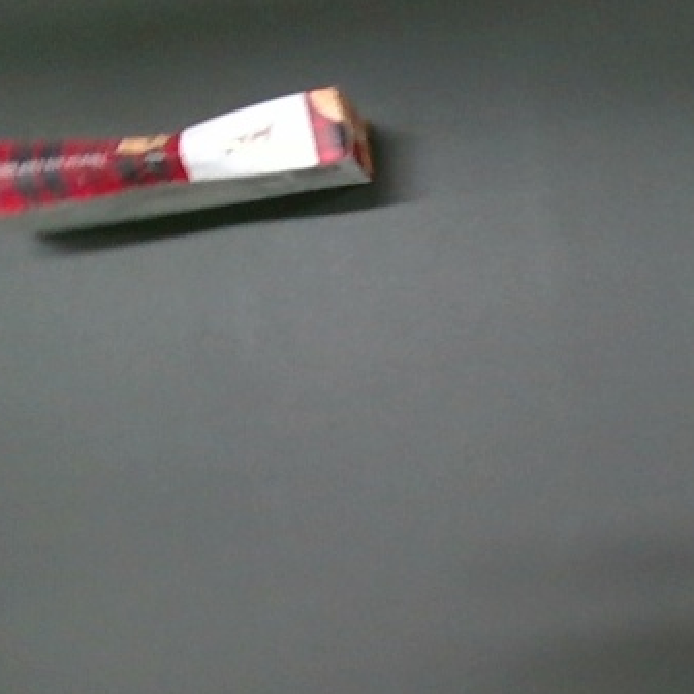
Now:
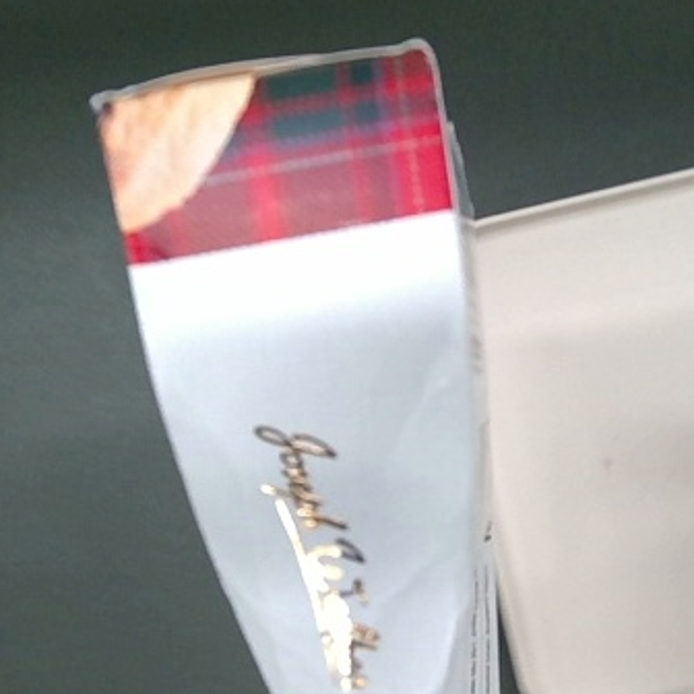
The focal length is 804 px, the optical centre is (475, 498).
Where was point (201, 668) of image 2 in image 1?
[583, 464]
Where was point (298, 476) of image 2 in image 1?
out of view
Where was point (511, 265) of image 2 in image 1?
out of view
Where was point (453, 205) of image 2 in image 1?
moved
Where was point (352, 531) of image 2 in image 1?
out of view
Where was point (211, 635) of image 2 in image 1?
[595, 437]
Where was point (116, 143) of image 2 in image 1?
moved
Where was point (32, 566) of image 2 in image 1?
[465, 373]
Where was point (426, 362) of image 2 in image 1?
out of view
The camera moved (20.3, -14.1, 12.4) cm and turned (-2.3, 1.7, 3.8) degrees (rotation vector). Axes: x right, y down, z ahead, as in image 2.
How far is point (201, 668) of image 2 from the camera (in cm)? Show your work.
In image 1: (583, 464)
Lens distortion: small
Corrected for the turn = (583, 464) rotated by (2.3, -1.7, -3.8) degrees = (556, 425)
Parallax in x = 556 - 201 = 355 px
Pixels from centre = 556 - 475 = 81 px
Depth = (focal length * move right - pixels from centre * move ahead) / parallax = (804 * 20.3 - 81 * 12.4) / 355 = (16321.2 - 1004.4) / 355 = 15316.8 / 355 = 43.1 cm
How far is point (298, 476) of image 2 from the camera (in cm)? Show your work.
In image 1: out of view, so can't triangulate
Depth by eye ≈ 9.2 cm
